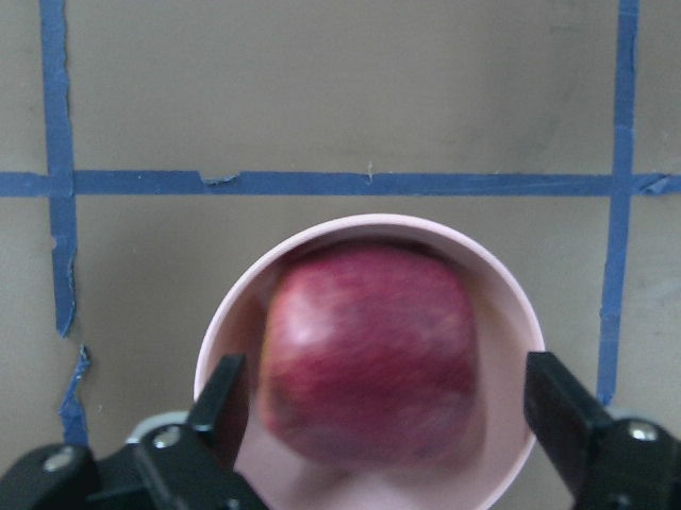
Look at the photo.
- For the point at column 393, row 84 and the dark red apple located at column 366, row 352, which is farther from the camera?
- the point at column 393, row 84
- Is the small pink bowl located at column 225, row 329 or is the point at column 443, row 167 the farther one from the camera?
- the point at column 443, row 167
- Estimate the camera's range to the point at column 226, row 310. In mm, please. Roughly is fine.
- 160 millimetres
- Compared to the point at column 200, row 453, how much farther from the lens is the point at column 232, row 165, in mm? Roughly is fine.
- 110 millimetres
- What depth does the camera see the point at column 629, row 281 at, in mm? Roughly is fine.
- 236 millimetres
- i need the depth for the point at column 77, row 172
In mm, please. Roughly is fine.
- 199 millimetres
